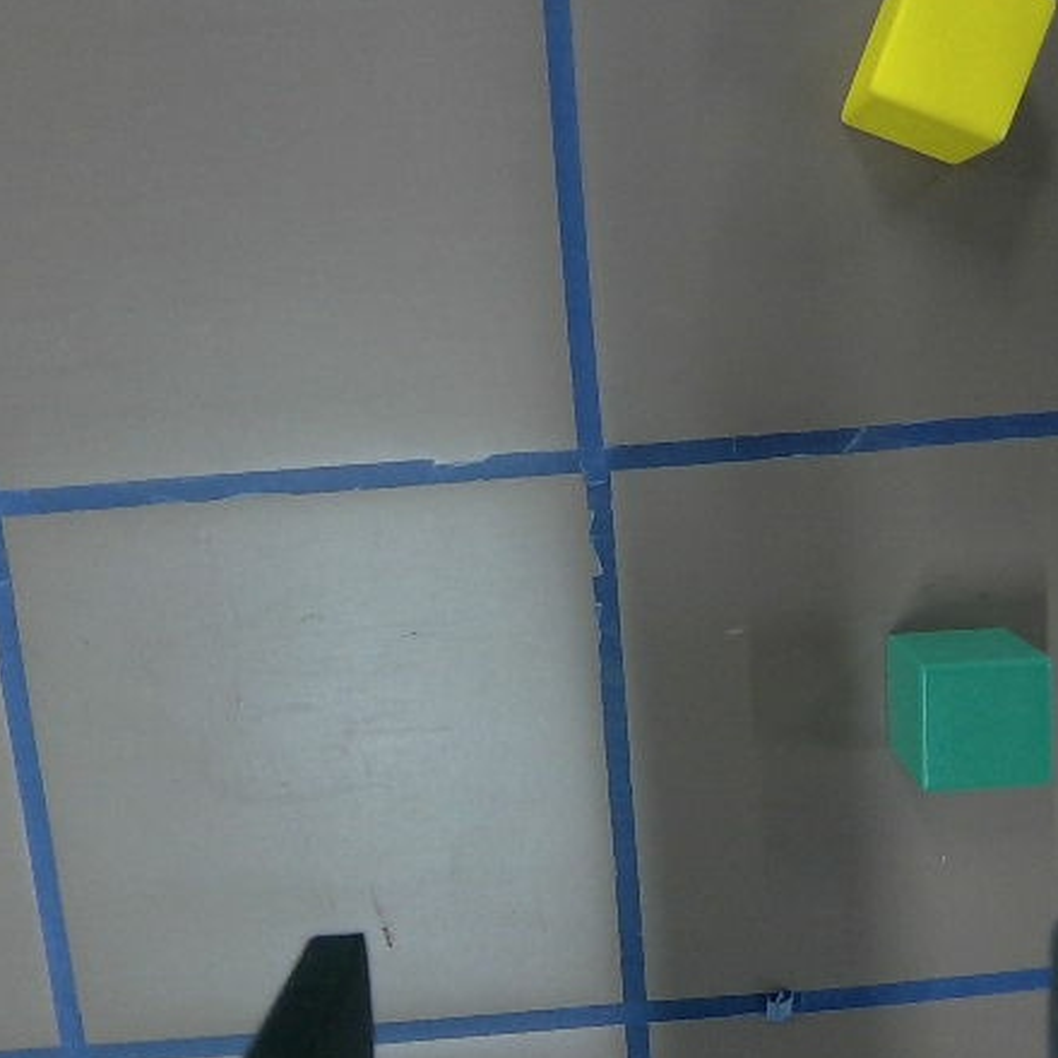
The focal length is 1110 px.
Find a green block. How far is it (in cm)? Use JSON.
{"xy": [970, 691], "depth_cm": 41.0}
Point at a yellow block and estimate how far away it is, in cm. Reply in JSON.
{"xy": [953, 49], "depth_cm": 37.2}
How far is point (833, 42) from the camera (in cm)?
41.7
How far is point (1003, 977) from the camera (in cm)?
48.4
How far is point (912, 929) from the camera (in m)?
0.479
